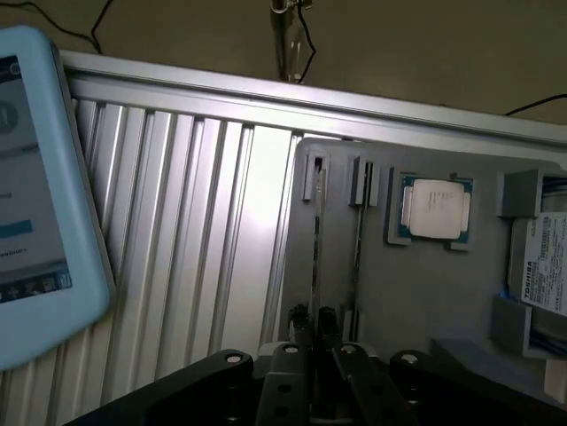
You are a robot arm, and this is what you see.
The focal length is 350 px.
How far away does the ribbed table located at (204, 240) sit from the point where this was shot (cm)?
27.7 cm

From the camera's point of view, is the holder located at (417, 303) or the labelled drive located at (546, 266) farther away?
The holder

Give me the range from the camera to the square silver processor chip located at (433, 211). Use cm.
25.2 cm

Of the light-blue tablet located at (36, 194) and pixel (195, 130), which is a longer way from the camera?
Pixel (195, 130)

Distance of the light-blue tablet located at (36, 194) relative to the labelled drive located at (546, 266) (cm)?
33.9 cm

What distance is pixel (50, 161) from the camera at (cm)?
23.3 cm

